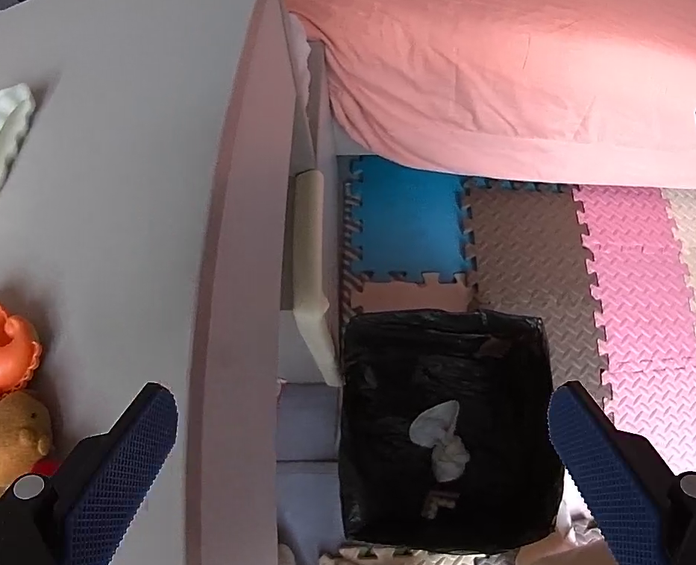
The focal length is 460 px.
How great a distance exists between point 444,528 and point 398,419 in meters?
0.222

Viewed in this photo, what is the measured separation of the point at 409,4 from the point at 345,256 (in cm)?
54.3

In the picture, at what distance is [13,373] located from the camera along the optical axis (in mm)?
147

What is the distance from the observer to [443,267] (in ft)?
3.240

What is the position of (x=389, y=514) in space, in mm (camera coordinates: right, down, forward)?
(69, 411, 739)

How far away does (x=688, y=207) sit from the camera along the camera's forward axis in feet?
3.266

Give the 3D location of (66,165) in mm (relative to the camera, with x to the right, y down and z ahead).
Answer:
(-149, -60, 206)

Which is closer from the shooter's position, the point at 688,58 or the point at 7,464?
the point at 7,464

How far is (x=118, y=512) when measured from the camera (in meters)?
0.076

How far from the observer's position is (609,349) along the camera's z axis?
0.875m

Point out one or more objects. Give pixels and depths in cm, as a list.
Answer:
- crumpled white tissue [441,440]: 80.0 cm
- black bag [504,466]: 76.4 cm
- grey desk [139,168]: 20.1 cm
- pink sheet [512,42]: 67.6 cm

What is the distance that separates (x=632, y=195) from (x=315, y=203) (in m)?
0.906

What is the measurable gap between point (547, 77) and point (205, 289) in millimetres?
778

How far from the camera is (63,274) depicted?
0.593 ft

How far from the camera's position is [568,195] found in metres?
1.021

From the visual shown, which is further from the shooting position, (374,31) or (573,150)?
(573,150)

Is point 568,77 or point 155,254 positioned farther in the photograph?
point 568,77

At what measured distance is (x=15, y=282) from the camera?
181mm
